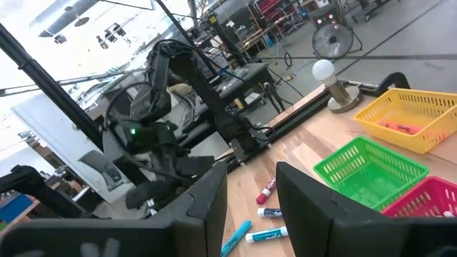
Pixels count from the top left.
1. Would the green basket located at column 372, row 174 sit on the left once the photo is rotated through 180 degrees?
yes
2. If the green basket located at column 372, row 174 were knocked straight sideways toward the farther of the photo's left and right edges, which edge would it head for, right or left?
left
